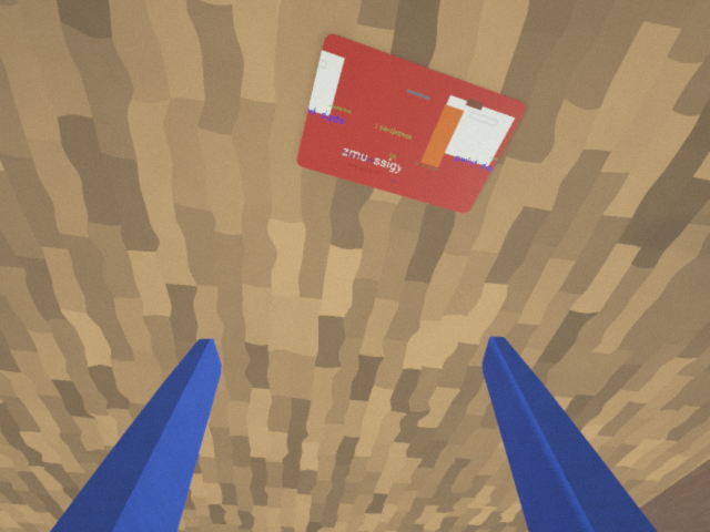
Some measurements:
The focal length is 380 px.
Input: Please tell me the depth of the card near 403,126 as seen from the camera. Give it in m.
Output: 0.162 m
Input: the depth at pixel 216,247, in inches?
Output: 7.8 in
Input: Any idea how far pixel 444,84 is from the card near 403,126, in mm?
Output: 22 mm
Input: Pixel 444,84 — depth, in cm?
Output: 15.2 cm
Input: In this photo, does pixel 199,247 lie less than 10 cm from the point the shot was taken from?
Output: no
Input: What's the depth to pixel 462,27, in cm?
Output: 14.1 cm
